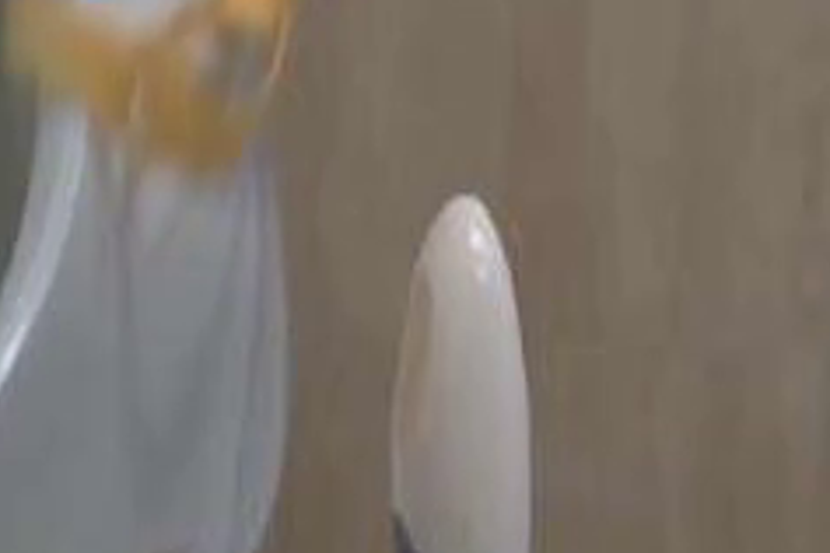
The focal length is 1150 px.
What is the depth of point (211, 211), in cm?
33.3
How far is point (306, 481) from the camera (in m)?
0.671
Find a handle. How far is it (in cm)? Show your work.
Pixel: (457, 505)
Edges: (393, 511), (530, 511)
Span in pixels = 530 - 393 = 137 px
Actual span ≈ 2.3 cm
Depth = focal length × actual span / span in pixels = 1150 × 2.3 / 137 = 19.3 cm
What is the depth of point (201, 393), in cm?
33.8
